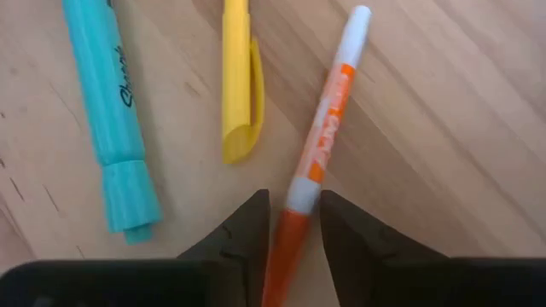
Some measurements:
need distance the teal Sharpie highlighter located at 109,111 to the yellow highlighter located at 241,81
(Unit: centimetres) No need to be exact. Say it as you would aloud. five centimetres
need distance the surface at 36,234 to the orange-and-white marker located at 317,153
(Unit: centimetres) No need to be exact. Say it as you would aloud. eleven centimetres
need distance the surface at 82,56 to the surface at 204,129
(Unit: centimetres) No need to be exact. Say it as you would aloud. five centimetres
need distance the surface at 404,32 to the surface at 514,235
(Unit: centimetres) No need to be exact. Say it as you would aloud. ten centimetres
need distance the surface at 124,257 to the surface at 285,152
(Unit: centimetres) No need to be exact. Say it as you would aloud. seven centimetres
